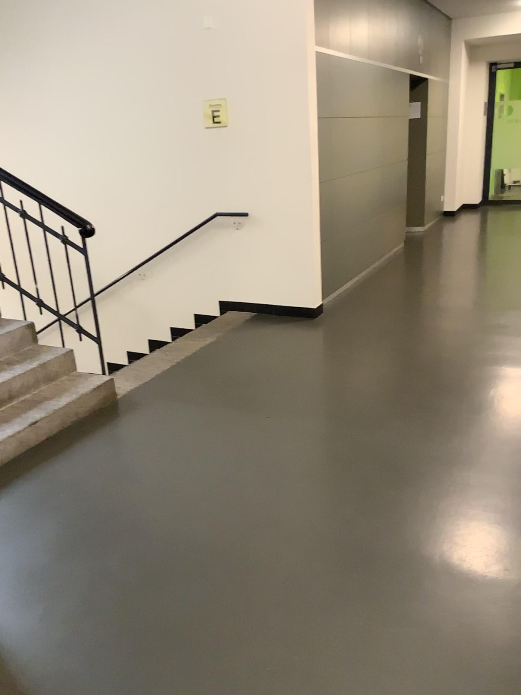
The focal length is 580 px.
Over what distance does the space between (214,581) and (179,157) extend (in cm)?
385

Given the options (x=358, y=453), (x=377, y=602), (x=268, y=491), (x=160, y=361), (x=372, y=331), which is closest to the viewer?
(x=377, y=602)

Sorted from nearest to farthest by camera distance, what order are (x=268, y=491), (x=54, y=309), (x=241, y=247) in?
(x=268, y=491), (x=54, y=309), (x=241, y=247)

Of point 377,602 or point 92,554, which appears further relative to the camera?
point 92,554

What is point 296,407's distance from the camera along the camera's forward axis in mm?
3324

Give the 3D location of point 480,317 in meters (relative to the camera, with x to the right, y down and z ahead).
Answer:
(1.75, -0.18, 4.57)

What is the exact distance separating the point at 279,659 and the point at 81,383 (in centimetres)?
220

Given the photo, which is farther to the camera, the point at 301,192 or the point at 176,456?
the point at 301,192

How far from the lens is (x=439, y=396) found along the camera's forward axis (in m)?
3.33

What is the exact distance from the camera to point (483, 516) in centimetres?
228

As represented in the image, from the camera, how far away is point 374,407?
3.27 meters

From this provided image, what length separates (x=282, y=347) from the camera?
168 inches

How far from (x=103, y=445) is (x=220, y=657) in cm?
151

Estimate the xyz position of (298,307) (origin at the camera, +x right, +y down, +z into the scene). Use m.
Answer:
(0.34, -0.28, 4.95)

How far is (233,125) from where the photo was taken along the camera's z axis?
15.5 feet

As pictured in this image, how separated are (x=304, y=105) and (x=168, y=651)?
151 inches

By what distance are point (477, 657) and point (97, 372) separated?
272 centimetres

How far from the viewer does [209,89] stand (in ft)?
15.4

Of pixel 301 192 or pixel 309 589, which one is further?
pixel 301 192

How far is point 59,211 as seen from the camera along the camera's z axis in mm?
3369

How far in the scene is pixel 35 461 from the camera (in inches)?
113

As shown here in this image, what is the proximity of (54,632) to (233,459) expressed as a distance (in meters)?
1.16

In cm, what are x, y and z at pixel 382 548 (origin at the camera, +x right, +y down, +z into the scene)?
(46, 77, 214)
